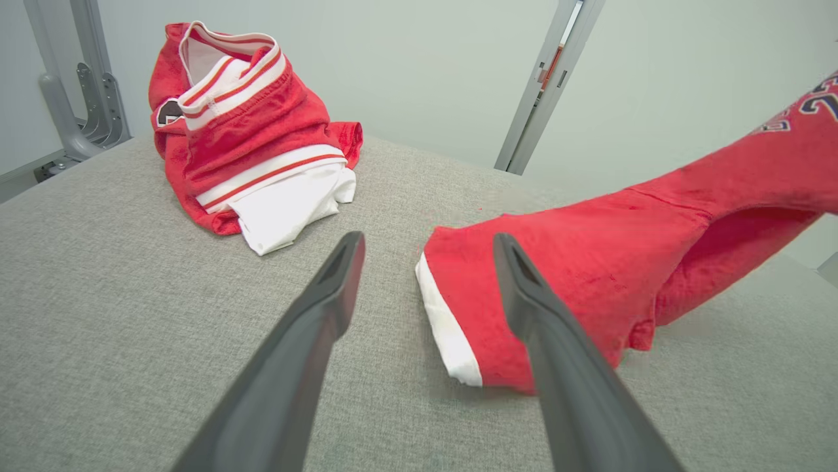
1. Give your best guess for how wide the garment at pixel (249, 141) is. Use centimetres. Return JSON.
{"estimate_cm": 13.3}
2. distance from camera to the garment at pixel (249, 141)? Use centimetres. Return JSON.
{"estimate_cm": 23.7}
